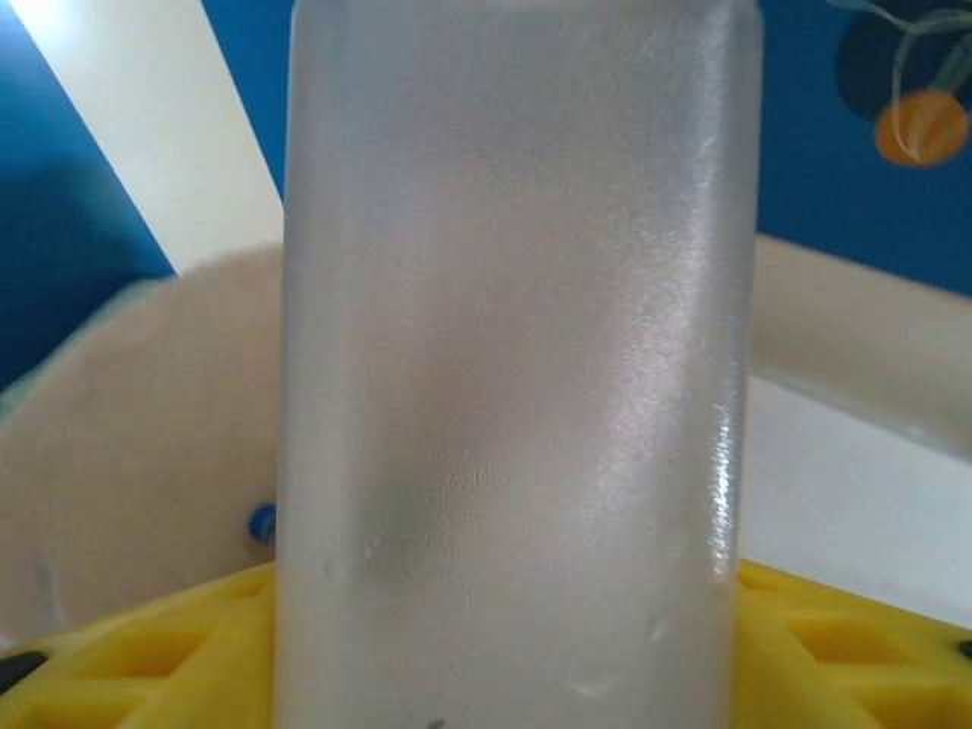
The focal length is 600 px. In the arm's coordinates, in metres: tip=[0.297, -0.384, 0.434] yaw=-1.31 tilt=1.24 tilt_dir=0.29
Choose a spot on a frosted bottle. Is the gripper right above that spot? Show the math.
Frosted bottle: at (521, 175)
Spot straight below the gripper: (496, 585)
Offset right in the picture ≈ 0.008 m
Offset up in the picture ≈ 0.023 m
Picture right, in the arm's axes = (cos(yaw), sin(yaw)) = (cos(-1.31), sin(-1.31)) = (0.258, -0.966)
Picture up, in the arm's axes = (-sin(yaw), cos(yaw)) = (0.966, 0.258)
Move = offset right × picture right + offset up × picture up = 0.008 × (0.258, -0.966) + 0.023 × (0.966, 0.258) = (0.024, -0.002) m
Goal = tip + move = (0.297, -0.384) + (0.024, -0.002) = (0.321, -0.386) m
Length of the move = √(0.024² + (-0.002)²) = 0.024 m
Lined up (within 0.02 m)? 0.024 ≥ 0.02, so no
